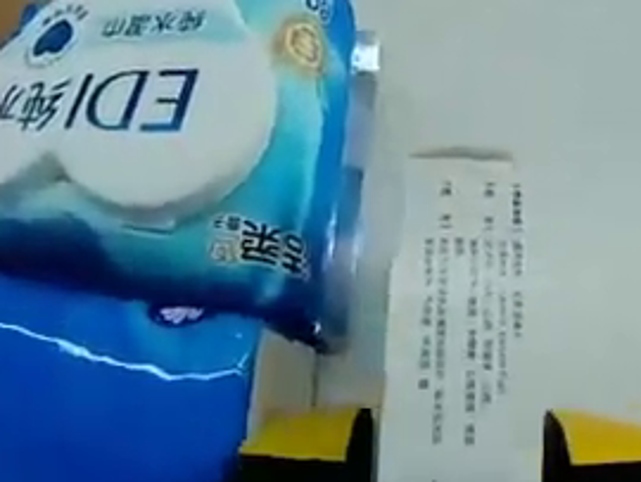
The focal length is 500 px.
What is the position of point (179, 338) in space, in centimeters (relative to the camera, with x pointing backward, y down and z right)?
(-10.0, 2.0, -3.0)

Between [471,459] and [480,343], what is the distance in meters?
0.03

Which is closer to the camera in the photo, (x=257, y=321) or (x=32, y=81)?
(x=257, y=321)

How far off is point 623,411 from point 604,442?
6.2 centimetres

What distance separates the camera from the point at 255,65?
0.11m

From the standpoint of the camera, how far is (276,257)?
10.3 cm

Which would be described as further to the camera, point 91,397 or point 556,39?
point 556,39

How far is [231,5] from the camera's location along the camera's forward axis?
4.65 inches

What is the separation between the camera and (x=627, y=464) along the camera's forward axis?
0.235 feet

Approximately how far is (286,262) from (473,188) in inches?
1.97

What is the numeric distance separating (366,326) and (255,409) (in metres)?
0.06

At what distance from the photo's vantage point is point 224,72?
0.11 m

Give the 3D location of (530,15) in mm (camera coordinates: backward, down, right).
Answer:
(-180, -94, 85)

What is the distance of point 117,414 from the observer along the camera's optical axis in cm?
9.6

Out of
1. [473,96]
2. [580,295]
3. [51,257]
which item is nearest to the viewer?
[51,257]

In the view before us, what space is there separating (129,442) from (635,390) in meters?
0.14

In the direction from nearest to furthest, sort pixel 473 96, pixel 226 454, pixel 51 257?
pixel 226 454, pixel 51 257, pixel 473 96

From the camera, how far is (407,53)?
184mm

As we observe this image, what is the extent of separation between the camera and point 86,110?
11.2 cm

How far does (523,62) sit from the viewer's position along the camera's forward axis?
17.3cm

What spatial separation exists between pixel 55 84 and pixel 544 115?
0.528 feet

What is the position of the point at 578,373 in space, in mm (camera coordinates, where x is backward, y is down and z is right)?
(-134, 42, 76)

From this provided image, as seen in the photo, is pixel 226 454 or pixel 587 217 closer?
pixel 226 454
